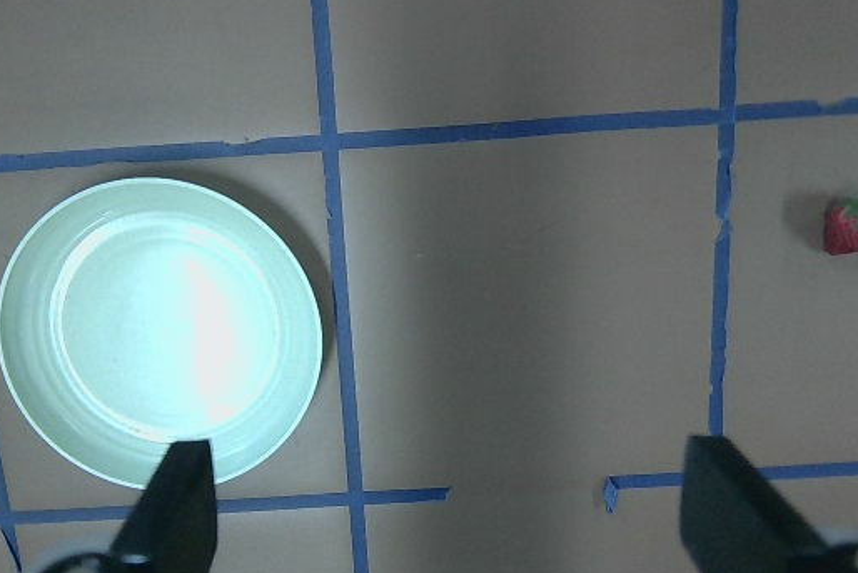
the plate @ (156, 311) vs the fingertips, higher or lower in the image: higher
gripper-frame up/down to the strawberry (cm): up by 0.3
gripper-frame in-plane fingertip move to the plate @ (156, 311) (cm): left by 16.5, down by 5.4
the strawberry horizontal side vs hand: right
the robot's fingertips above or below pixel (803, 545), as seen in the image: above
